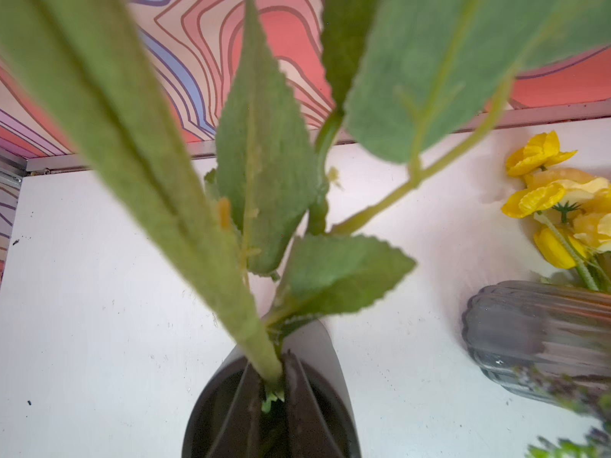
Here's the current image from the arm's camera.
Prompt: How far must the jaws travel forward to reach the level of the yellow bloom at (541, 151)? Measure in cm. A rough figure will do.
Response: 24 cm

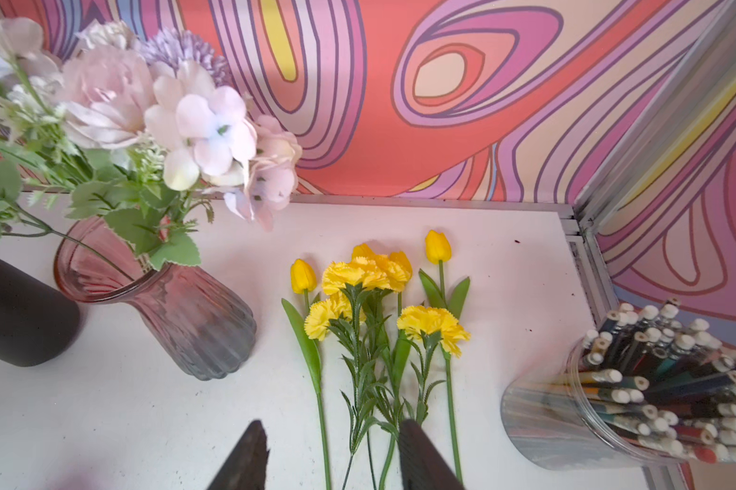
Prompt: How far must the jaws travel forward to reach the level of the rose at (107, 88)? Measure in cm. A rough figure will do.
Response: 12 cm

